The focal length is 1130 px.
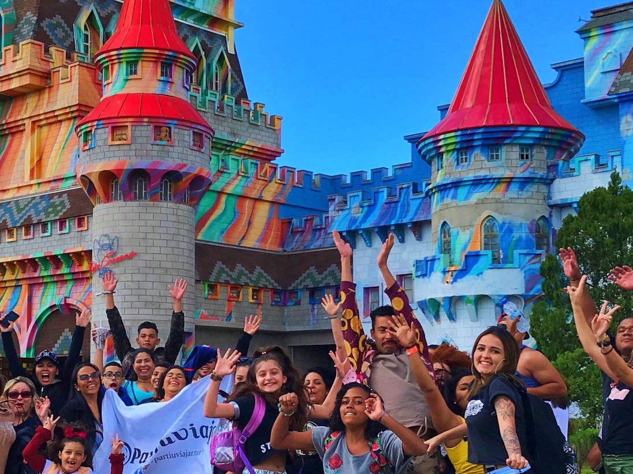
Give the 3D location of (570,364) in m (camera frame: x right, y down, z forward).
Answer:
(5.69, 2.88, 25.70)

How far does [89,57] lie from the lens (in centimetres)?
4247

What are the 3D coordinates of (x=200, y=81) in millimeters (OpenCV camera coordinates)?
(-4690, -6256, 45752)

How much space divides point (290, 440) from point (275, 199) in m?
37.4

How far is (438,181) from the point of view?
3431 centimetres

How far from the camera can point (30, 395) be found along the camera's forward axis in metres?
8.36

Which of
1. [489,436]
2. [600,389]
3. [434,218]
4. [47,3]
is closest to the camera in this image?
[489,436]

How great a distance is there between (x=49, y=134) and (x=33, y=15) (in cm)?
455

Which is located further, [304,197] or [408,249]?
[304,197]

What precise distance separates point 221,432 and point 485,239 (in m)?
25.9

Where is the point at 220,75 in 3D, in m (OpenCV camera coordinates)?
(-3.99, -6.66, 46.89)

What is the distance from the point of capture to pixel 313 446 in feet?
22.6

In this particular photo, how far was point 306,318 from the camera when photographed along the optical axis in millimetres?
42157

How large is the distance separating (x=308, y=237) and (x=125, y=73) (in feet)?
34.8

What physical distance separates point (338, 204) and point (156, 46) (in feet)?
29.9

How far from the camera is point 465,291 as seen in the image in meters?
33.1

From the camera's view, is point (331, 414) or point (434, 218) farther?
point (434, 218)

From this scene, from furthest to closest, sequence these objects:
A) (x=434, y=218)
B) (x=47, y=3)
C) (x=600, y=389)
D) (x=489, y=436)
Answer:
(x=47, y=3) → (x=434, y=218) → (x=600, y=389) → (x=489, y=436)

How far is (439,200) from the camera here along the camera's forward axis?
34.2 meters

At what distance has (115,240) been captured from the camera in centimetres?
3532

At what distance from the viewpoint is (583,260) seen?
93.3 ft

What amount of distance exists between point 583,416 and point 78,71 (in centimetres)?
2153

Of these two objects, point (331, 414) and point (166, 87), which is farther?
point (166, 87)
